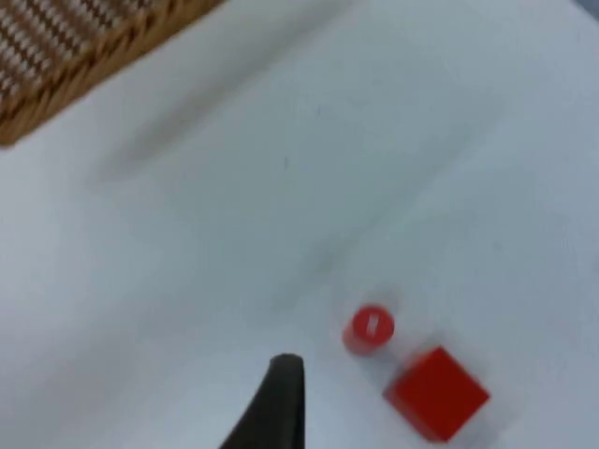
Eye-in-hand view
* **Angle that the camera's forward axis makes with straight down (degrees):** 20
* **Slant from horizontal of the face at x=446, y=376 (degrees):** 1
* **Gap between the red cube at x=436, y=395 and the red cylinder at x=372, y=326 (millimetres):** 23
